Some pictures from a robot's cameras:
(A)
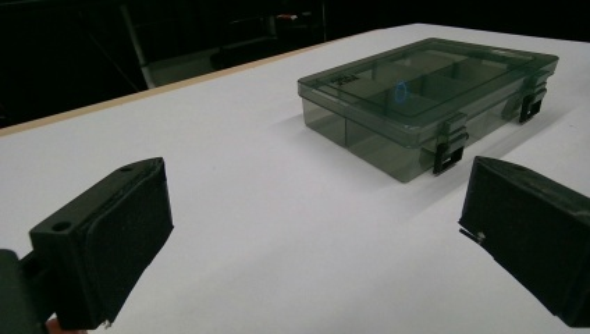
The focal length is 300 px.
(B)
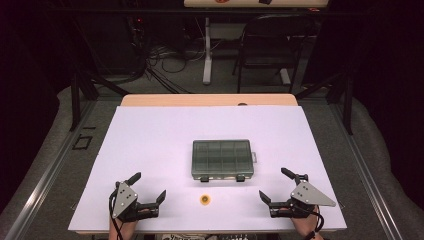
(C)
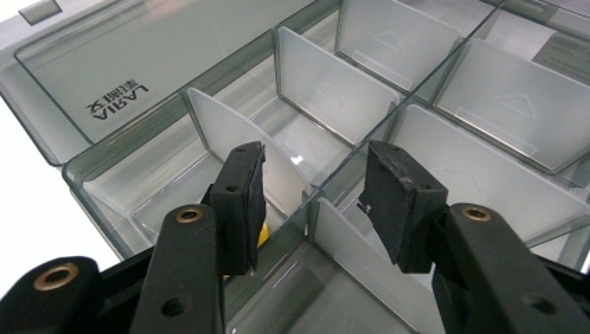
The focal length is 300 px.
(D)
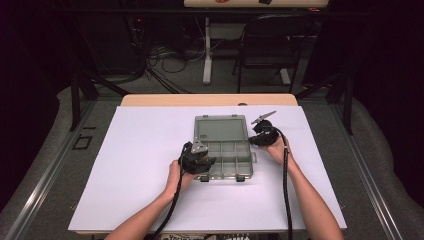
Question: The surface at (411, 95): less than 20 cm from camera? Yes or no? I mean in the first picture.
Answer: No.

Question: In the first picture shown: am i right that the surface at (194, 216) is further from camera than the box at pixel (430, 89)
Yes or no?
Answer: No.

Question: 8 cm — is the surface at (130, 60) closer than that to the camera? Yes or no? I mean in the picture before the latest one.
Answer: No.

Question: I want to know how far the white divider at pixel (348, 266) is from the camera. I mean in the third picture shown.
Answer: The distance between the lens and the white divider at pixel (348, 266) is 11 cm.

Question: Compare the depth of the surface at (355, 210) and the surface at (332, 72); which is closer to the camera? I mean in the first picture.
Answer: Between the surface at (355, 210) and the surface at (332, 72), the one more in the foreground is the surface at (355, 210).

